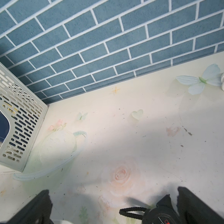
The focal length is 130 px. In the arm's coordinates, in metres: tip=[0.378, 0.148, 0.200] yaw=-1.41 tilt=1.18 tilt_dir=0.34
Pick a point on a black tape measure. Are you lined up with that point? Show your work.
Black tape measure: pixel (161, 220)
Spot straight below the gripper: (147, 215)
Error right in the image ≈ 0.019 m
Error up in the image ≈ -0.006 m
Image right, in the arm's axes = (cos(yaw), sin(yaw)) = (cos(-1.41), sin(-1.41)) = (0.160, -0.987)
Image up, in the arm's axes = (-sin(yaw), cos(yaw)) = (0.987, 0.160)
Move = error right × image right + error up × image up = 0.019 × (0.160, -0.987) + (-0.006) × (0.987, 0.160) = (-0.003, -0.020) m
Goal = tip + move = (0.378, 0.148) + (-0.003, -0.020) = (0.375, 0.128) m
Distance to move = √((-0.003)² + (-0.020)²) = 0.02022 m
Lined up (within 0.02 m)? 0.02022 ≥ 0.02, so no
